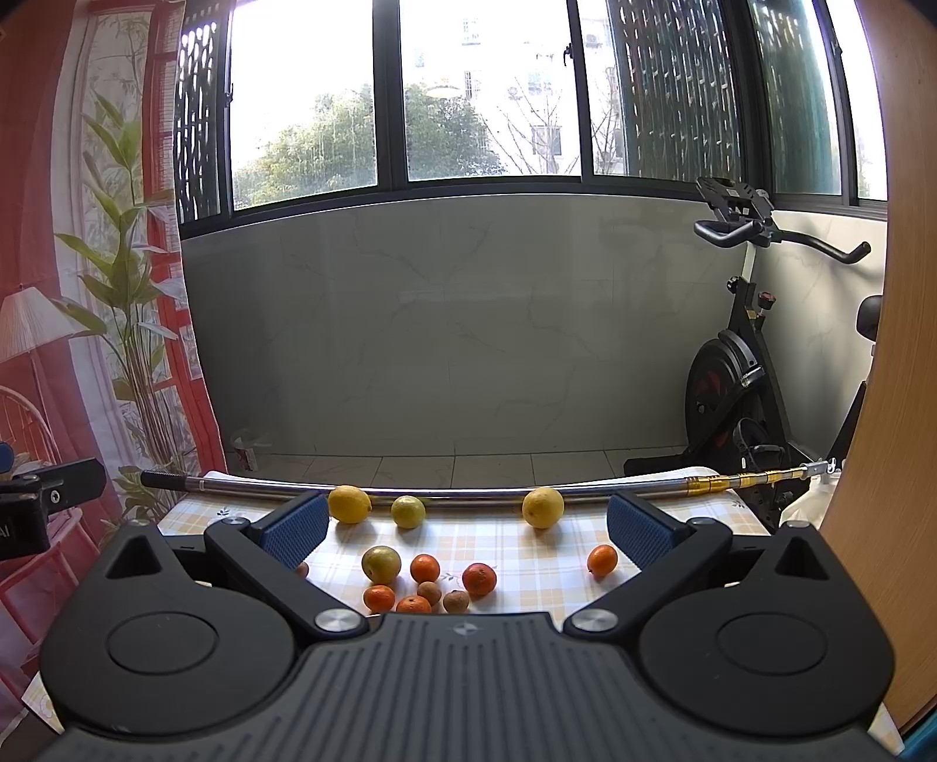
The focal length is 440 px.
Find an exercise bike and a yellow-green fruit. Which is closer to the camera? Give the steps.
Exercise bike: at (733, 405), depth ~ 110.3 cm
Yellow-green fruit: at (541, 503), depth ~ 55.2 cm
Depths: 55.2 < 110.3
Answer: yellow-green fruit
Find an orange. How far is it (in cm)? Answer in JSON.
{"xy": [603, 559], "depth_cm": 46.3}
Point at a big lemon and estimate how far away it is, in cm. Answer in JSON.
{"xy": [349, 503], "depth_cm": 58.0}
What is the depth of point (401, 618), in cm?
5.7
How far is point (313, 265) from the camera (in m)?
1.50
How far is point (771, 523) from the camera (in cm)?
84.4
